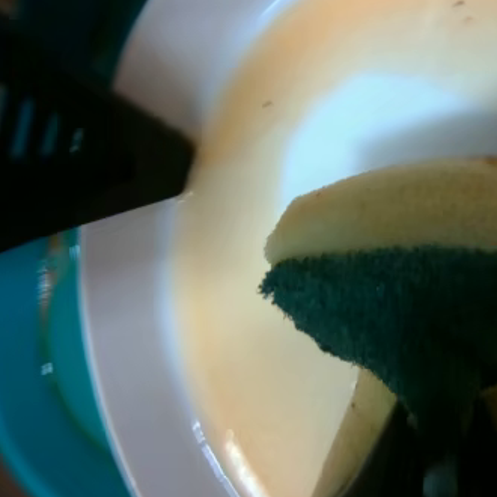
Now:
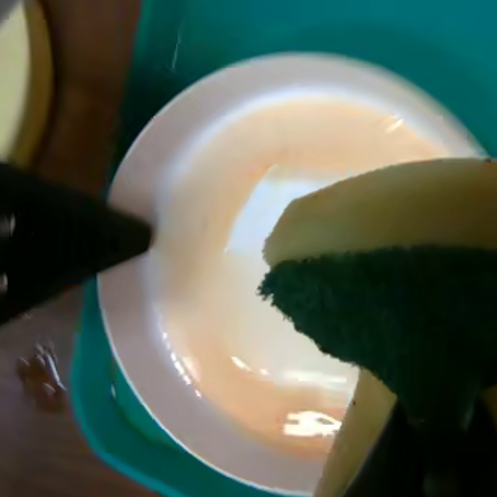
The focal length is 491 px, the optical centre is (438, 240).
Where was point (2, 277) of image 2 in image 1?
moved
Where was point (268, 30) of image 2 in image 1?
out of view
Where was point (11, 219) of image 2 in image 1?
moved
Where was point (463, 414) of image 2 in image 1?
on the gripper
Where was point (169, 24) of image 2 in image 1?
out of view
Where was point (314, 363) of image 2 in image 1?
hidden
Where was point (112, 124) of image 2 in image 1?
out of view
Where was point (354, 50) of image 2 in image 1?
out of view
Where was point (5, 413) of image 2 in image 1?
out of view
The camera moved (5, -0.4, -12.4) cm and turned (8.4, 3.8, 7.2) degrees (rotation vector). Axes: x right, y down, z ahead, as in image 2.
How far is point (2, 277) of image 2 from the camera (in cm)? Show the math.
Match in image 1: it moved, so can't triangulate
Depth ≈ 17.0 cm
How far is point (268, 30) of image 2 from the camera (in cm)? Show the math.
Match in image 1: out of view, so can't triangulate
Depth ≈ 24.2 cm
